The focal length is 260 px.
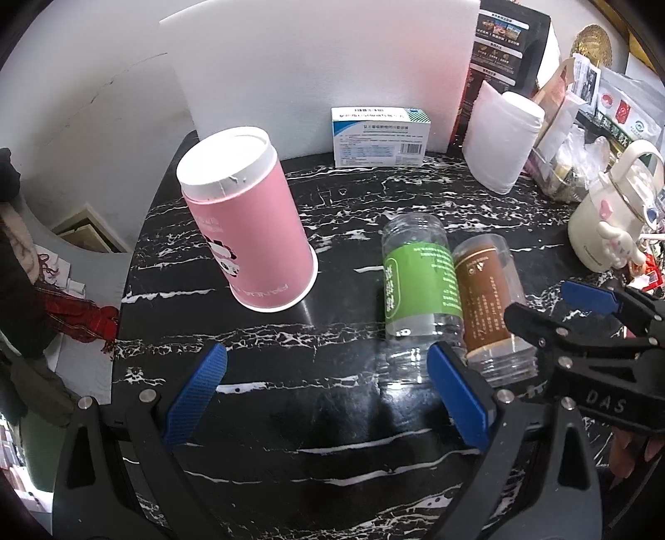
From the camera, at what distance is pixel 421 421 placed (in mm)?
166

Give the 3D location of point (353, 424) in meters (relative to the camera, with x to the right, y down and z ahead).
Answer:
(0.020, 0.123, 0.171)

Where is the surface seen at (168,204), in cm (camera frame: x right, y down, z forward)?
(-23.6, -9.1, 31.8)

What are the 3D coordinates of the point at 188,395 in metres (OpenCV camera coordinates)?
(-0.050, 0.046, 0.073)

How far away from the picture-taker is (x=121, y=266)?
610 mm

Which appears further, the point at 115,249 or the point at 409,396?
the point at 115,249

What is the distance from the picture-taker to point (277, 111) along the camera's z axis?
0.28 meters

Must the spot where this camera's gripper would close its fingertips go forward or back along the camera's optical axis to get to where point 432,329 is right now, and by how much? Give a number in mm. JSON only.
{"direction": "forward", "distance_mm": 21}

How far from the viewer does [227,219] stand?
5.35 inches

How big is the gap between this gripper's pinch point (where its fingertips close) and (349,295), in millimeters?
101

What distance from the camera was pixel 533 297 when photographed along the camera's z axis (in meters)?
0.21

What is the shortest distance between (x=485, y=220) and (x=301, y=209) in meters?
0.22

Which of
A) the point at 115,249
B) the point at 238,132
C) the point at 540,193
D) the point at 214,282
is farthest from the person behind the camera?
the point at 115,249

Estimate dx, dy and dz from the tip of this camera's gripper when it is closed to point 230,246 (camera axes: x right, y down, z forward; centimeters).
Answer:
(-6.2, -4.7, 2.4)

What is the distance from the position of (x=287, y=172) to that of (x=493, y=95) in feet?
0.97

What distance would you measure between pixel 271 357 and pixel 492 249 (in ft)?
0.67

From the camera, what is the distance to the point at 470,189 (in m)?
0.29

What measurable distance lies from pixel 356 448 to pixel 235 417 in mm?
101

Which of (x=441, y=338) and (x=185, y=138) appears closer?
(x=441, y=338)

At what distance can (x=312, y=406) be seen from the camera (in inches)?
7.08

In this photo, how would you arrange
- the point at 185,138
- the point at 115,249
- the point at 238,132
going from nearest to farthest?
the point at 238,132 → the point at 185,138 → the point at 115,249

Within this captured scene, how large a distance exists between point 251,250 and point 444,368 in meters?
0.13

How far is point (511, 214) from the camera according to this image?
27.0cm

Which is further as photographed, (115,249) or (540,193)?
(115,249)

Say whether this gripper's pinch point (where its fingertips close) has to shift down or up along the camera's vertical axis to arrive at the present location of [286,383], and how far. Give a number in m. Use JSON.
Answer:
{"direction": "down", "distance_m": 0.061}

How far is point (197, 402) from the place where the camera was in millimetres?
78

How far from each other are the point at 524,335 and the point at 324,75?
0.32 m
